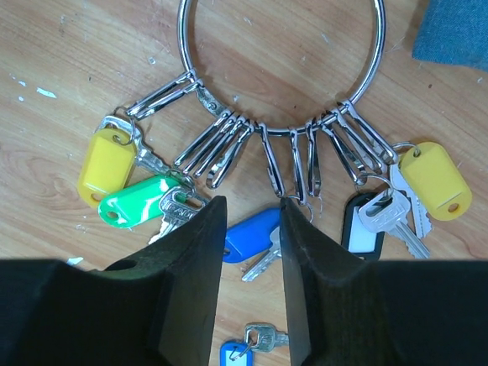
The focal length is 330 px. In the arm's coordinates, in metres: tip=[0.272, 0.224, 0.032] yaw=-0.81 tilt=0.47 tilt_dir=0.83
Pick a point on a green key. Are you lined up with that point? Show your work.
Green key: at (133, 206)
Where the gripper would land: (254, 187)
Error right in the image ≈ -0.062 m
Error up in the image ≈ -0.010 m
Image right, in the arm's axes = (cos(yaw), sin(yaw)) = (cos(-0.81), sin(-0.81)) = (0.689, -0.724)
Image up, in the arm's axes = (-sin(yaw), cos(yaw)) = (0.724, 0.689)
Move = error right × image right + error up × image up = -0.062 × (0.689, -0.724) + (-0.010) × (0.724, 0.689) = (-0.050, 0.038) m
Goal = tip + move = (0.272, 0.224) + (-0.050, 0.038) = (0.222, 0.262) m
Distance to move = √((-0.050)² + 0.038²) = 0.063 m
Lined up (within 0.02 m)? 0.063 ≥ 0.02, so no
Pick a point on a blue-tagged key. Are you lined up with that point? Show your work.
Blue-tagged key: at (247, 237)
Where the gripper would land: (254, 187)
Error right in the image ≈ -0.004 m
Error up in the image ≈ -0.029 m
Image right, in the arm's axes = (cos(yaw), sin(yaw)) = (cos(-0.81), sin(-0.81)) = (0.689, -0.724)
Image up, in the arm's axes = (-sin(yaw), cos(yaw)) = (0.724, 0.689)
Move = error right × image right + error up × image up = -0.004 × (0.689, -0.724) + (-0.029) × (0.724, 0.689) = (-0.024, -0.017) m
Goal = tip + move = (0.272, 0.224) + (-0.024, -0.017) = (0.248, 0.207) m
Distance to move = √((-0.024)² + (-0.017)²) = 0.029 m
Lined up (within 0.02 m)? 0.029 ≥ 0.02, so no
